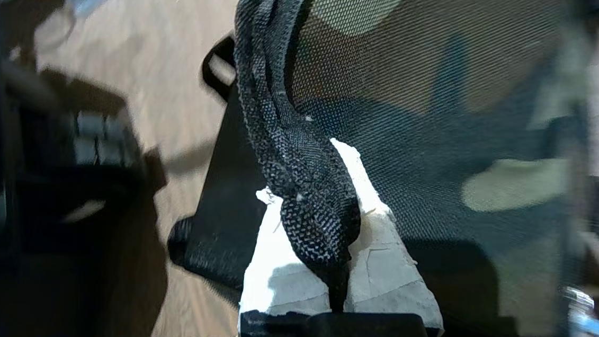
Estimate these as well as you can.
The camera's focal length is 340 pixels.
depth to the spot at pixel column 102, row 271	41.3cm
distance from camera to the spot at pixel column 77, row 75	51.0cm
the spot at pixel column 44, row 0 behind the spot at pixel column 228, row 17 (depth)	14.9cm
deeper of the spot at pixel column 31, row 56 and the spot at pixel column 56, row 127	the spot at pixel column 31, row 56
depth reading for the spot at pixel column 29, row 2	59.3cm
